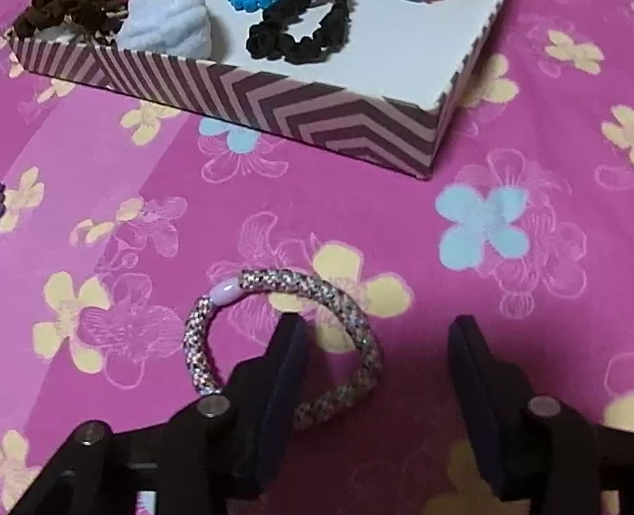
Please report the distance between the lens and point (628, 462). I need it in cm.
5.9 cm
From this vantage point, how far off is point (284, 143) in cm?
17.4 cm
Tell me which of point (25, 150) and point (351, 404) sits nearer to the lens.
point (351, 404)
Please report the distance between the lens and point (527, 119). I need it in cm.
15.8 cm
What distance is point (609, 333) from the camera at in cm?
11.5 cm
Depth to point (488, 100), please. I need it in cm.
16.4 cm
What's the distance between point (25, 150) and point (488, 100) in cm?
26.0 cm
